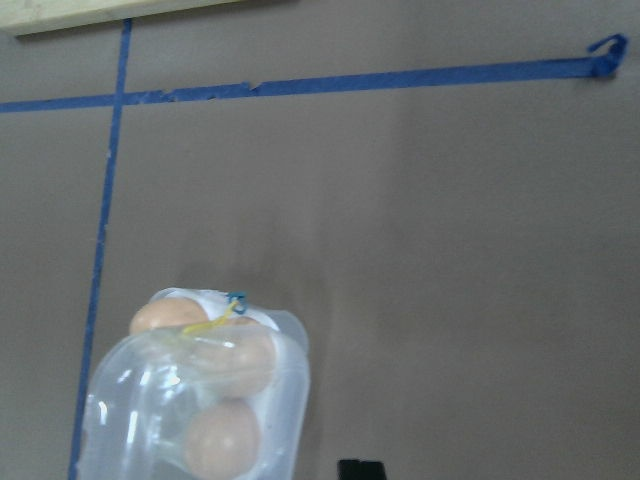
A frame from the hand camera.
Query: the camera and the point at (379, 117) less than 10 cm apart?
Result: no
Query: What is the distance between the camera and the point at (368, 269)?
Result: ~27.1 cm
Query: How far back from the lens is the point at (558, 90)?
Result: ~23.4 cm
